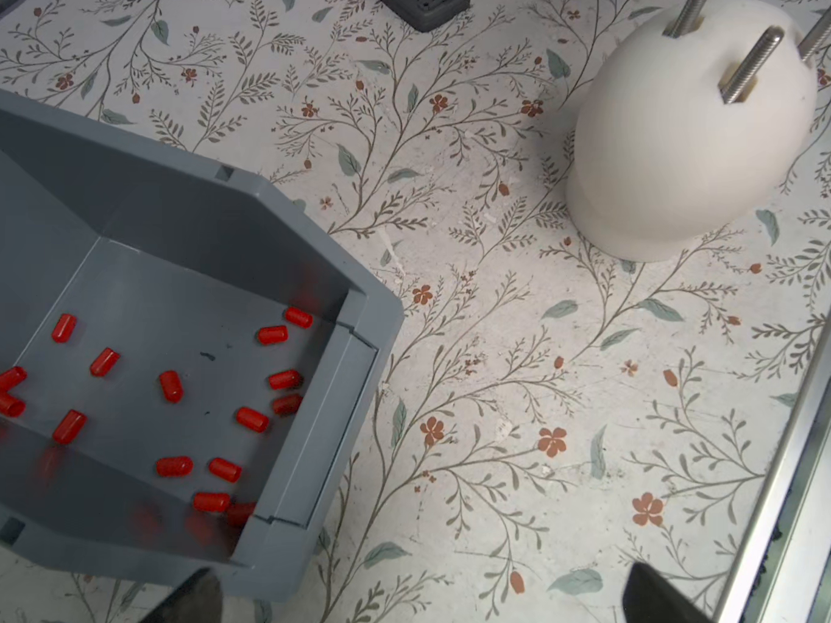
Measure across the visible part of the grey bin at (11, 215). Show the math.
True size ≈ 15.2 cm
Edge pixels: (9, 546), (151, 141)
Apparent size = √((151 - 9)² + (546 - 141)²) = 429 px
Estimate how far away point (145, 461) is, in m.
0.251
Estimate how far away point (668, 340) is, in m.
0.271
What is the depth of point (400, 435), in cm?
25.6
